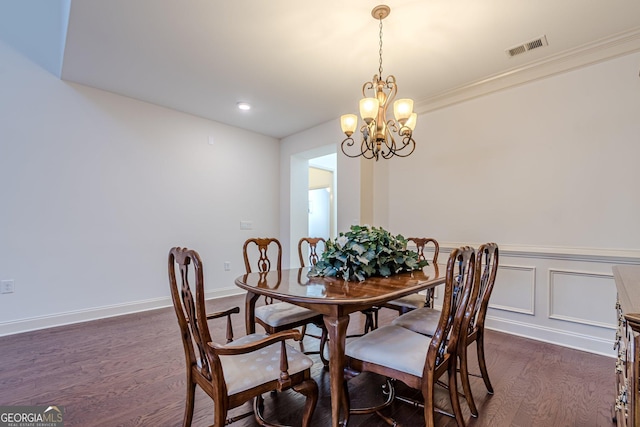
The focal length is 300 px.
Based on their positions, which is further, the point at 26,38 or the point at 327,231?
the point at 327,231

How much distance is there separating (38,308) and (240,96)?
10.2 feet

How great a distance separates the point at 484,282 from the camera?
1.82 meters

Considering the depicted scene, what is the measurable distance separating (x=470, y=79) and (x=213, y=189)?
3573 mm

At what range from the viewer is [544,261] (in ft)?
9.25

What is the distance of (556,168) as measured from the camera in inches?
110

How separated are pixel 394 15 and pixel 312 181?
16.8 ft

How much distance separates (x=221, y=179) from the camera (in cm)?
454

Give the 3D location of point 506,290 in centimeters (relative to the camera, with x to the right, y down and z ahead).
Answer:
(190, 78, 306)

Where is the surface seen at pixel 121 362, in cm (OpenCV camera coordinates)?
(-155, 116, 234)

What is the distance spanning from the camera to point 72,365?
2.29 meters

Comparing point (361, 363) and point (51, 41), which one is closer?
point (361, 363)

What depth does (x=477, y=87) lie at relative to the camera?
3246 millimetres

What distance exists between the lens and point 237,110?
4.05 m

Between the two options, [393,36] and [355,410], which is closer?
[355,410]

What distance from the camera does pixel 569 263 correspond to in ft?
8.80

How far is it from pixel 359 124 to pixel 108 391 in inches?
144

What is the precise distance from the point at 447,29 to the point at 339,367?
2529mm

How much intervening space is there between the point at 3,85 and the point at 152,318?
277cm

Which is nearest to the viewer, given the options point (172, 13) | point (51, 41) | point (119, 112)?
point (172, 13)

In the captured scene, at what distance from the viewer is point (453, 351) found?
1466 mm

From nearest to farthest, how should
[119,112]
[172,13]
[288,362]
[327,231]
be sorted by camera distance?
[288,362], [172,13], [119,112], [327,231]

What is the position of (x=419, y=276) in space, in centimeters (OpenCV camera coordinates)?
(65, 41, 197)
